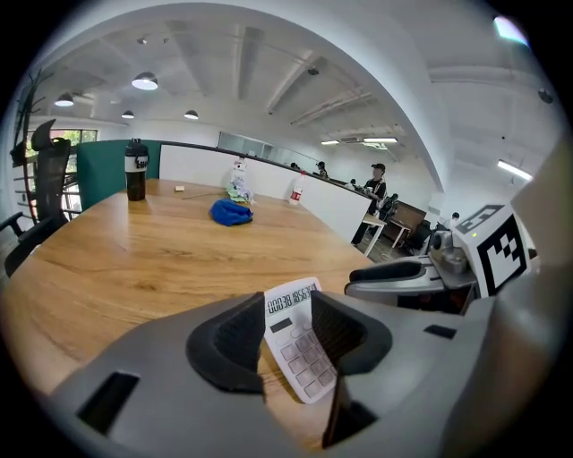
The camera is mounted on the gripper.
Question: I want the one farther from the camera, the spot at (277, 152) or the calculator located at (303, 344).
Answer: the spot at (277, 152)

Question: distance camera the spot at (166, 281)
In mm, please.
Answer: 163 mm

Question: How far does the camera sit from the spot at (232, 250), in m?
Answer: 0.291 m

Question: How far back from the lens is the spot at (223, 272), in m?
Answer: 0.226 m

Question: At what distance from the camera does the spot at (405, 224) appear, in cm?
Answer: 314.1 cm

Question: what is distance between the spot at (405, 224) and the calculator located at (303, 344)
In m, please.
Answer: 4.569 m

